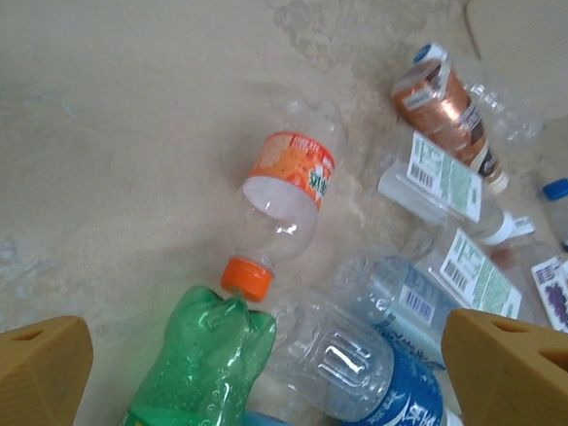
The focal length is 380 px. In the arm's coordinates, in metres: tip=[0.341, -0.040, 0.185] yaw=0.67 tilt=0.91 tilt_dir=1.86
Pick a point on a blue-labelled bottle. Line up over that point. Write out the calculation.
Blue-labelled bottle: at (380, 382)
Going straight down, the gripper lands at: (144, 333)
Error right in the image ≈ 0.136 m
Error up in the image ≈ -0.028 m
Image right, in the arm's axes = (cos(yaw), sin(yaw)) = (cos(0.67), sin(0.67)) = (0.784, 0.621)
Image up, in the arm's axes = (-sin(yaw), cos(yaw)) = (-0.621, 0.784)
Move = error right × image right + error up × image up = 0.136 × (0.784, 0.621) + (-0.028) × (-0.621, 0.784) = (0.124, 0.063) m
New position = tip + move = (0.341, -0.040) + (0.124, 0.063) = (0.465, 0.023) m
Distance to move = √(0.124² + 0.063²) = 0.139 m
Already lined up (within 0.02 m)? 0.139 ≥ 0.02, so no
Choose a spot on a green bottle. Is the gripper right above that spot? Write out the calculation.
Green bottle: at (200, 358)
Going straight down, the gripper lands at: (144, 333)
Error right in the image ≈ 0.021 m
Error up in the image ≈ -0.013 m
Image right, in the arm's axes = (cos(yaw), sin(yaw)) = (cos(0.67), sin(0.67)) = (0.784, 0.621)
Image up, in the arm's axes = (-sin(yaw), cos(yaw)) = (-0.621, 0.784)
Move = error right × image right + error up × image up = 0.021 × (0.784, 0.621) + (-0.013) × (-0.621, 0.784) = (0.025, 0.003) m
New position = tip + move = (0.341, -0.040) + (0.025, 0.003) = (0.366, -0.037) m
Distance to move = √(0.025² + 0.003²) = 0.025 m
Lined up (within 0.02 m)? 0.025 ≥ 0.02, so no
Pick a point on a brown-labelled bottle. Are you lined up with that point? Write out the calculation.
Brown-labelled bottle: at (443, 111)
Going straight down, the gripper lands at: (144, 333)
Error right in the image ≈ 0.253 m
Error up in the image ≈ 0.204 m
Image right, in the arm's axes = (cos(yaw), sin(yaw)) = (cos(0.67), sin(0.67)) = (0.784, 0.621)
Image up, in the arm's axes = (-sin(yaw), cos(yaw)) = (-0.621, 0.784)
Move = error right × image right + error up × image up = 0.253 × (0.784, 0.621) + 0.204 × (-0.621, 0.784) = (0.072, 0.317) m
New position = tip + move = (0.341, -0.040) + (0.072, 0.317) = (0.413, 0.277) m
Distance to move = √(0.072² + 0.317²) = 0.325 m
Lined up (within 0.02 m)? 0.325 ≥ 0.02, so no
